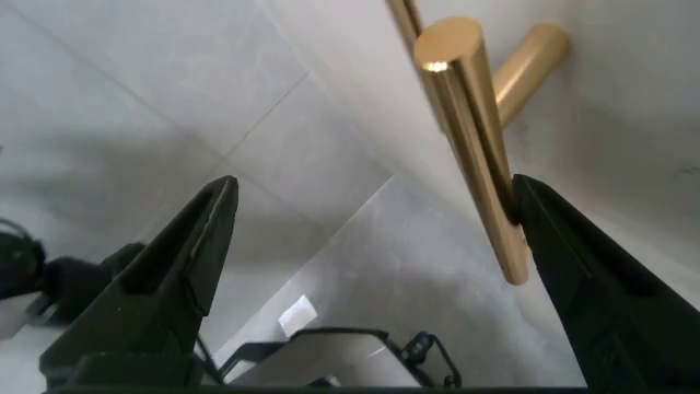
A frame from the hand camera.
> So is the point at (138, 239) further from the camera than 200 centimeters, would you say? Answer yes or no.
no
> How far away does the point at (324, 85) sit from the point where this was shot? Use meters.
0.778 meters
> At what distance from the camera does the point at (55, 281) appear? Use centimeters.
47.5 centimeters
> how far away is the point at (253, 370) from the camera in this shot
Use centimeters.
69.3 centimeters
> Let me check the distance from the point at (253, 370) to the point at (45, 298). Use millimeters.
374 millimeters
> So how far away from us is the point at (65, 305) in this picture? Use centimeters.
47.1 centimeters
